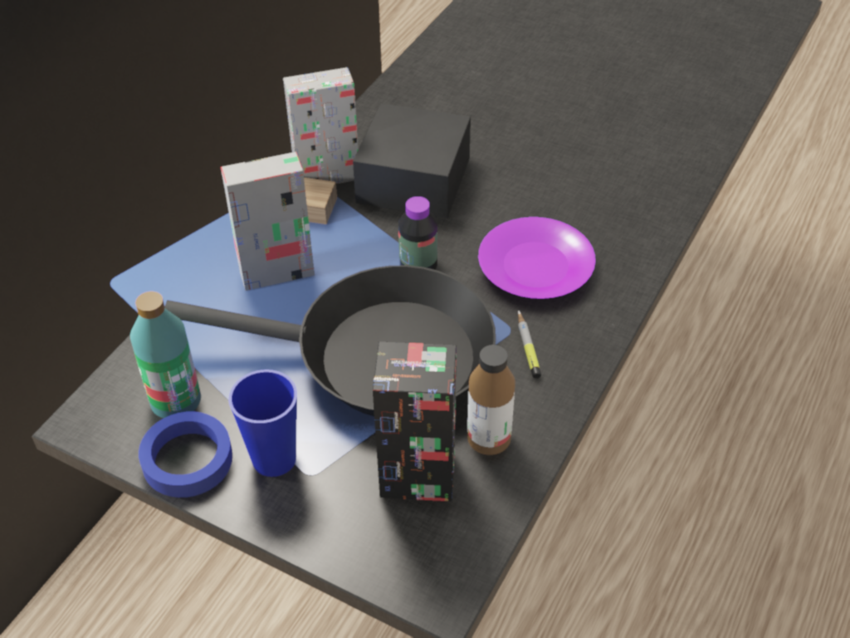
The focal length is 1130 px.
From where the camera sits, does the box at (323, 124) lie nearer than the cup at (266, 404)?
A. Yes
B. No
B
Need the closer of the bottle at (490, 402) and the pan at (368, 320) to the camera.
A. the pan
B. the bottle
B
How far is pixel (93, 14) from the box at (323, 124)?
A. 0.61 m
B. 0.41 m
B
